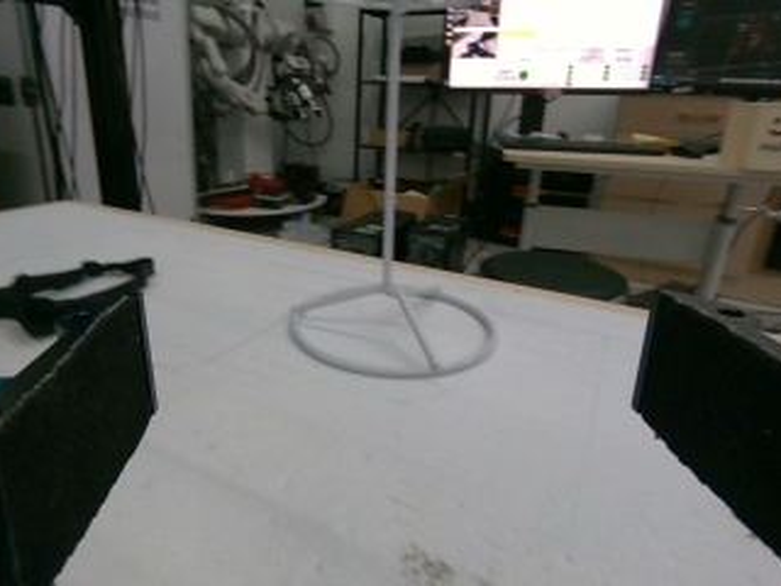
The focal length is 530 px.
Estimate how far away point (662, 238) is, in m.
1.734
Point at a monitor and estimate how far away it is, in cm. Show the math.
Position in the image: (572, 45)
Edge pixels: (445, 46), (655, 46)
Size in the image = 655 - 445 = 210 px
True size ≈ 59.6 cm
Depth = focal length × true size / size in the image = 530 × 59.6 / 210 = 150.4 cm
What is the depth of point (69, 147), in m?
1.344
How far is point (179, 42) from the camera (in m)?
2.424
